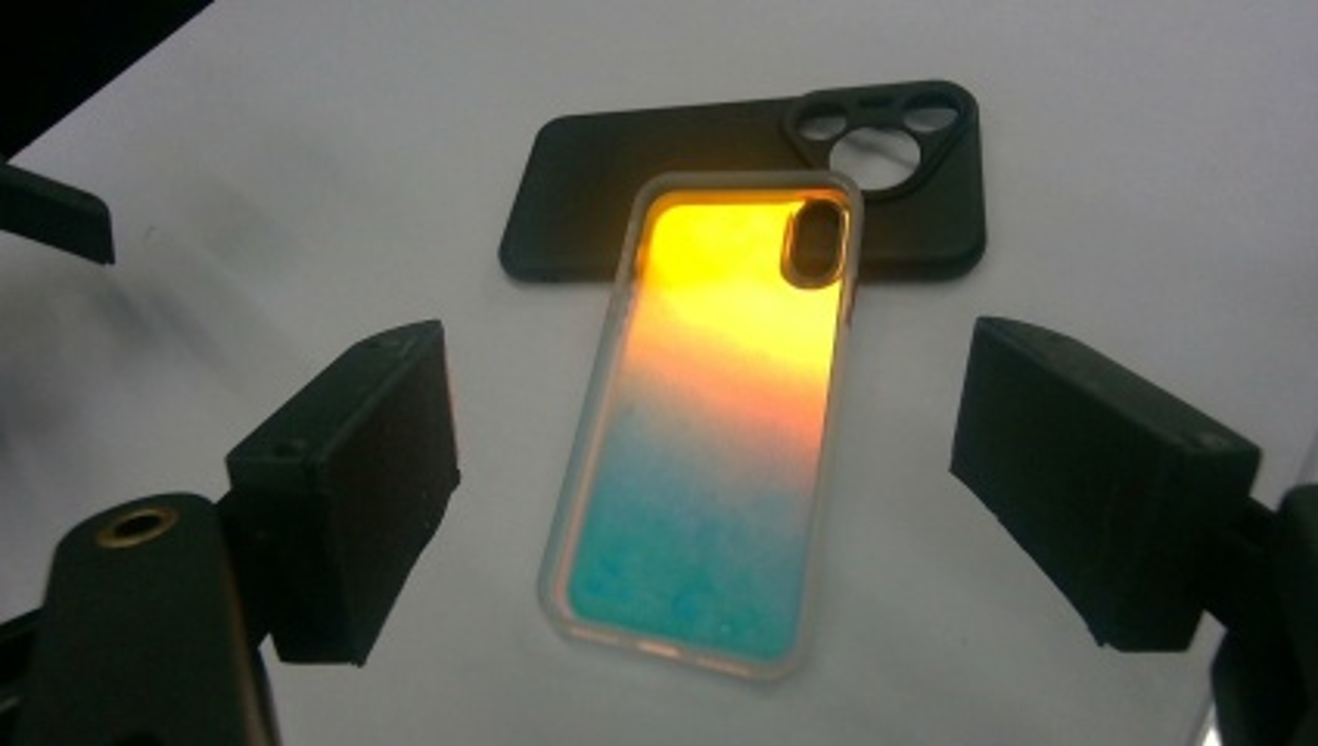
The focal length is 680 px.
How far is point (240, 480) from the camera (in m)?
0.066
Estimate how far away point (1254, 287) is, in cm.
18.2
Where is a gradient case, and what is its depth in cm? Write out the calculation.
Location: (716, 421)
Edges: (666, 657), (734, 174)
Span in pixels = sqrt((734 - 666)^2 + (657 - 174)^2) = 488 px
Physical span: about 15.2 cm
Distance = focal length * physical span / span in pixels = 680 * 15.2 / 488 = 21.2 cm
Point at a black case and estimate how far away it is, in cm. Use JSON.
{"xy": [657, 150], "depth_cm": 25.1}
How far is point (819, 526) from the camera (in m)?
0.182
